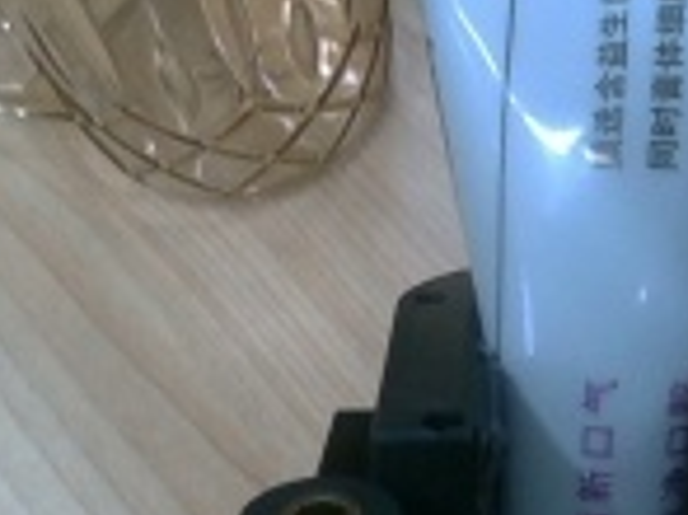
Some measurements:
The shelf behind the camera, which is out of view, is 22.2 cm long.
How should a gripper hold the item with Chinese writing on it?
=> Gently, without squeezing hard.
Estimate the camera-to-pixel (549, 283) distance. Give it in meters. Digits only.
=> 0.082
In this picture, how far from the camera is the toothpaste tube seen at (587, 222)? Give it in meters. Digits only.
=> 0.080
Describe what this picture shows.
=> A shiny pale tube with Chinese writing, a black gripper-like part and a clear amber object with crossing ridges are seen close up over a light wood-grain surface.
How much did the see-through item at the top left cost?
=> The photo can't show what it cost.
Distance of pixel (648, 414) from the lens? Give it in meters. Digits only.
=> 0.082
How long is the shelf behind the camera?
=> The shelf behind the camera is 22.2 cm long.
